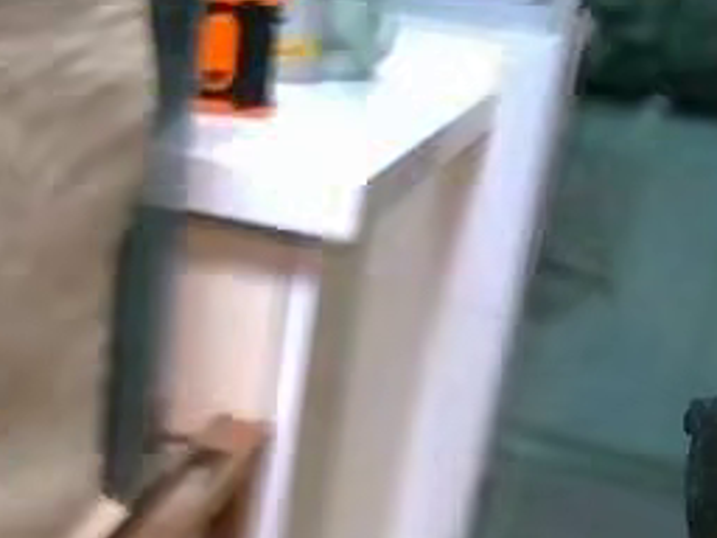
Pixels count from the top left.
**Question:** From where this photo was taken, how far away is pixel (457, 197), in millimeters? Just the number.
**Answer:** 1102

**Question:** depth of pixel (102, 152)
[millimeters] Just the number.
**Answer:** 424

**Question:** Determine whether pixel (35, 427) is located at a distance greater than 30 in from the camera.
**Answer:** no

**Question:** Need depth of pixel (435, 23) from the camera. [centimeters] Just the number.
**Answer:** 110.5

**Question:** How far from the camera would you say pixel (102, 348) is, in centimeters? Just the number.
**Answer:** 46.2

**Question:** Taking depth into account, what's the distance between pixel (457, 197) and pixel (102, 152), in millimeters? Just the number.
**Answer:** 704

